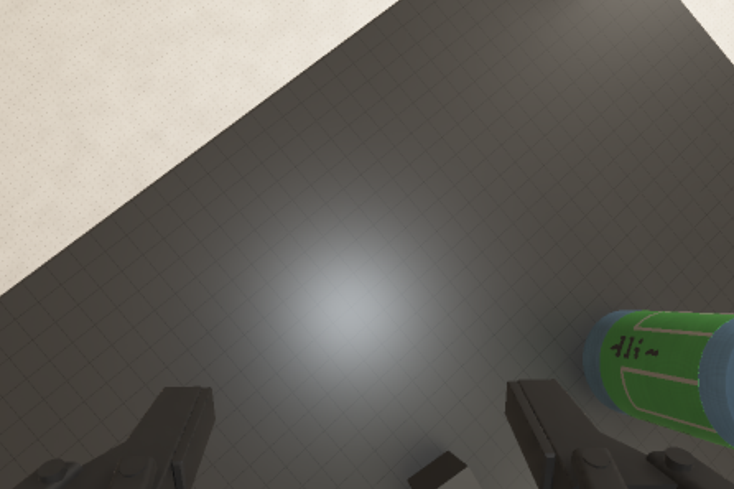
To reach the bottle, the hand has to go right.
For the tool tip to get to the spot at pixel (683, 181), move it 21 cm right, 0 cm up and 21 cm forward.
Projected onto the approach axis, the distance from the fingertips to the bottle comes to 9 cm.
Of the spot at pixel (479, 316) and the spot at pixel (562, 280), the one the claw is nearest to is the spot at pixel (479, 316).
